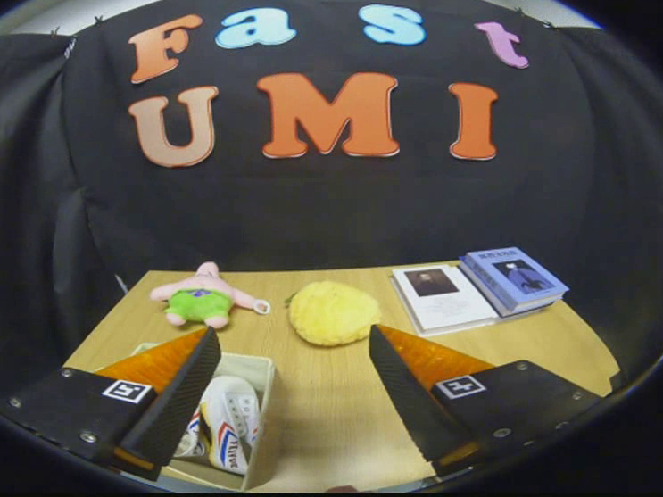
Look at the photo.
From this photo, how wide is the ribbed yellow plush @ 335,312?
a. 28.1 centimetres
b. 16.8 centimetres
b. 16.8 centimetres
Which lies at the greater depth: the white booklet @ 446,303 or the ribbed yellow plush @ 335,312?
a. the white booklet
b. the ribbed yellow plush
a. the white booklet
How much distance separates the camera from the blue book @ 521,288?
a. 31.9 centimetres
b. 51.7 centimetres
b. 51.7 centimetres
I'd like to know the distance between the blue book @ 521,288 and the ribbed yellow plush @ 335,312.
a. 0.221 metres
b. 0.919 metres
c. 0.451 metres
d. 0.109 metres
c. 0.451 metres
